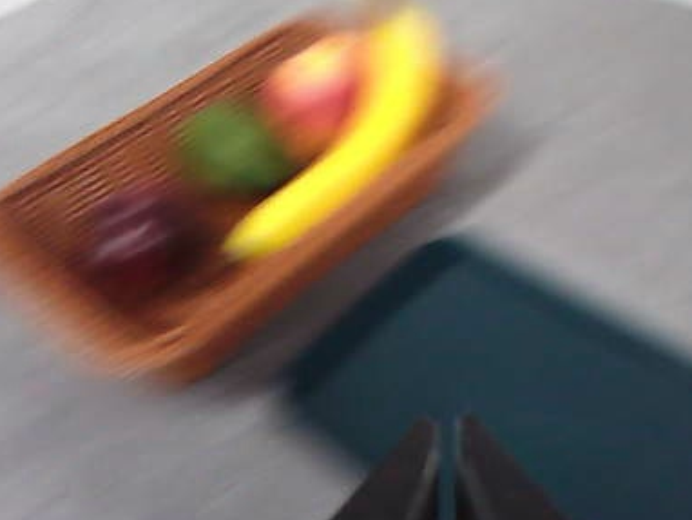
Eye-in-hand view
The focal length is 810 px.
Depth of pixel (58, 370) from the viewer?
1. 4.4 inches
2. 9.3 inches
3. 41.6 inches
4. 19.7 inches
4. 19.7 inches

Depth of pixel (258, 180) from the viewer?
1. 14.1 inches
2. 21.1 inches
2. 21.1 inches

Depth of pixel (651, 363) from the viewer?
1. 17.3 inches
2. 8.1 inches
1. 17.3 inches

